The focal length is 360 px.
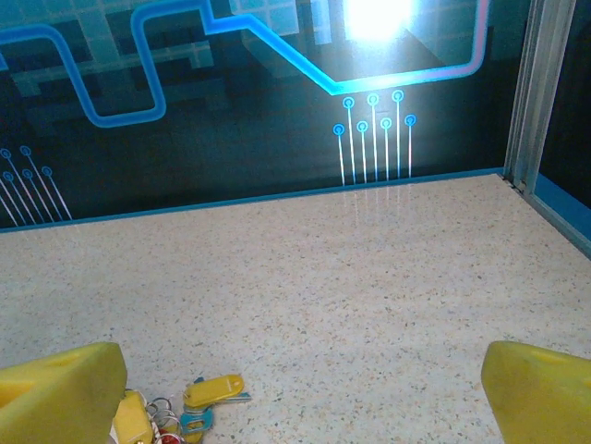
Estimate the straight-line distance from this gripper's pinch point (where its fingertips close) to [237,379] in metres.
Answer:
0.235

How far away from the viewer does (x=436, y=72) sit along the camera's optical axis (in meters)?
0.517

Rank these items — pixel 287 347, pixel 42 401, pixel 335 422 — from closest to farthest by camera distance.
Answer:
pixel 42 401 → pixel 335 422 → pixel 287 347

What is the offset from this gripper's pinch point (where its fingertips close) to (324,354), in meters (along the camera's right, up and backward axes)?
(0.023, -0.078, -0.222)

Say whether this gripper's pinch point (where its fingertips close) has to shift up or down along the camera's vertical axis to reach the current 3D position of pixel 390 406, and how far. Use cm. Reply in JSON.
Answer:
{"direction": "down", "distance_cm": 10.0}

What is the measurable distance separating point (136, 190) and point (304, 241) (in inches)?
13.46

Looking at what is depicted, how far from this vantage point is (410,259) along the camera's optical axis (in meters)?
0.406

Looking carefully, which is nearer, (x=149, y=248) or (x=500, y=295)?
(x=500, y=295)

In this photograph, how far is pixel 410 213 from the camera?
48.8 cm

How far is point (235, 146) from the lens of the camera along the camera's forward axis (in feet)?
1.921

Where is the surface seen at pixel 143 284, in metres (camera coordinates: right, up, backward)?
(-0.188, -0.072, -0.442)

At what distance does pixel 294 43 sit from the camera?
505 millimetres

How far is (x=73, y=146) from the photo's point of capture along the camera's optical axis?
0.591 meters

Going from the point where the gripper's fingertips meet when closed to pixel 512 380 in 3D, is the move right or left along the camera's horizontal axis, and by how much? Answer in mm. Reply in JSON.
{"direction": "right", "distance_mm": 48}

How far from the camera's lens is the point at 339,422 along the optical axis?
26.2cm

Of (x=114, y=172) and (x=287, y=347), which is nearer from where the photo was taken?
(x=287, y=347)

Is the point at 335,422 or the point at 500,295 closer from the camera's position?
the point at 335,422

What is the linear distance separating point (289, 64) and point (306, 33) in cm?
4.6

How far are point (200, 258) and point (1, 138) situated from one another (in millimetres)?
421

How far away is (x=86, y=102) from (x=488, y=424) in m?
0.642

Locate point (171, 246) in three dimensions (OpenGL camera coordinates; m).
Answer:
(-0.176, -0.029, -0.507)

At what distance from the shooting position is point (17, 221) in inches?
26.32

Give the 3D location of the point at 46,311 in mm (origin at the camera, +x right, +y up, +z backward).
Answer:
(-297, -101, -424)

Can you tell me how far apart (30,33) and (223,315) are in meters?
0.493

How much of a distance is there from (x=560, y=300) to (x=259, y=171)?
441 millimetres

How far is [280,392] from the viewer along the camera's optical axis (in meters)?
0.290

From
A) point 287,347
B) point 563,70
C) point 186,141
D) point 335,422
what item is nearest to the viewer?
point 335,422
